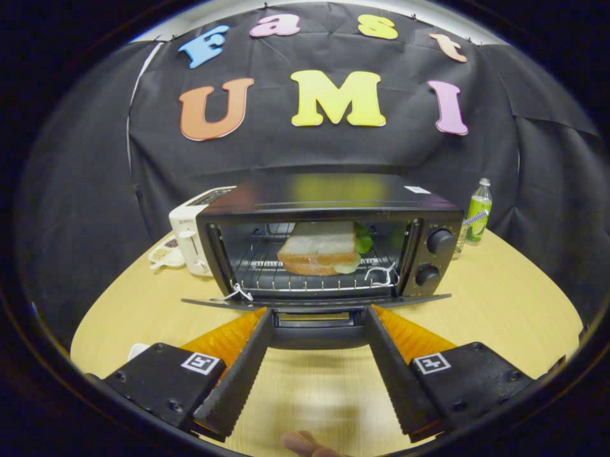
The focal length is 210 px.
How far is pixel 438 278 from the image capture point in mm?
218

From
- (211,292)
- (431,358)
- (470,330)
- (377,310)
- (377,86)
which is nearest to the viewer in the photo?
(431,358)

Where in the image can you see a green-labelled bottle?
(478,219)

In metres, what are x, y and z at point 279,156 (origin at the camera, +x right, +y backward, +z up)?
(-0.094, -0.689, 0.296)

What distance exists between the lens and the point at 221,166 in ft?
2.254

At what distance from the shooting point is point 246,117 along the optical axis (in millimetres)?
630

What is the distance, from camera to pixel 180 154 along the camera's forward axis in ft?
2.122

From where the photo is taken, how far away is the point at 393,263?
26.3 cm

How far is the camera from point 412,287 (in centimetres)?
24.0

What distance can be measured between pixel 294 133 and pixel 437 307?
72.1cm

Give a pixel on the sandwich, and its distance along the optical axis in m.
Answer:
[318, 249], 0.270 m

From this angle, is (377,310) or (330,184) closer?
(377,310)

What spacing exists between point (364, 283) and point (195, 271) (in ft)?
0.996

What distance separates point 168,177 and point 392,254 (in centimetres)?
84.5

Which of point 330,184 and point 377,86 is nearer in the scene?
point 330,184

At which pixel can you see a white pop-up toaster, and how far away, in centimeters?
(190, 235), 30.0 centimeters

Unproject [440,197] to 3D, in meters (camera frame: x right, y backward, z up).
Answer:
(0.180, -0.227, 0.049)

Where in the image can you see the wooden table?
(500, 304)

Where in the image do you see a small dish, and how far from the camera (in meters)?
(164,255), 0.396 meters

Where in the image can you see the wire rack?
(288, 278)

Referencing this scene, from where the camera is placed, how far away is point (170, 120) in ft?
1.912

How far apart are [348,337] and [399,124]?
804 mm

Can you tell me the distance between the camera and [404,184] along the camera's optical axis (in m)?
0.303
